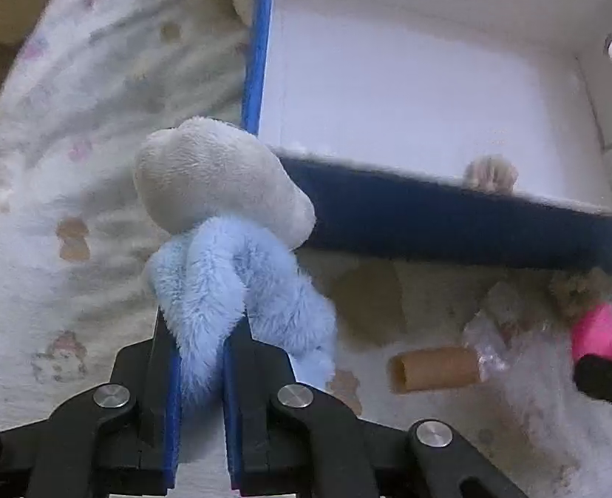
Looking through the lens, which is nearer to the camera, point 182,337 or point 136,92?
point 182,337

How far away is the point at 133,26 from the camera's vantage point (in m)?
0.319

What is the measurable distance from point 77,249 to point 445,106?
0.276 metres

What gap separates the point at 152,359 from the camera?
0.090 meters

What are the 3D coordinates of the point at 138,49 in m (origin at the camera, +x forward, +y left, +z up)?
(0.313, 0.127, 0.156)

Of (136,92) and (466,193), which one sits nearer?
(466,193)

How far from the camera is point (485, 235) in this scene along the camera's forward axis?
0.736ft

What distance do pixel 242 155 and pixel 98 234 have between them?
0.165m

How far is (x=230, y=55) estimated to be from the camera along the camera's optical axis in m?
0.331

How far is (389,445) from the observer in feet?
0.257

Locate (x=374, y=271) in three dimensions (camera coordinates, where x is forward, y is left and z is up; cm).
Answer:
(27.4, -4.2, -1.4)

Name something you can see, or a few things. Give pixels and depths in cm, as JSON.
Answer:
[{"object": "bed", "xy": [131, 69], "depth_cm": 30.3}]

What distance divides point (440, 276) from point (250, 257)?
0.624ft

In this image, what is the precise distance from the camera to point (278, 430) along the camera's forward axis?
0.080 m

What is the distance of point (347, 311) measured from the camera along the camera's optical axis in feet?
0.854

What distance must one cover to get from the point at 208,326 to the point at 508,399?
232 millimetres

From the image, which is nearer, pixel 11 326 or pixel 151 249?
pixel 11 326

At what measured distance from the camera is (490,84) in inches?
13.49
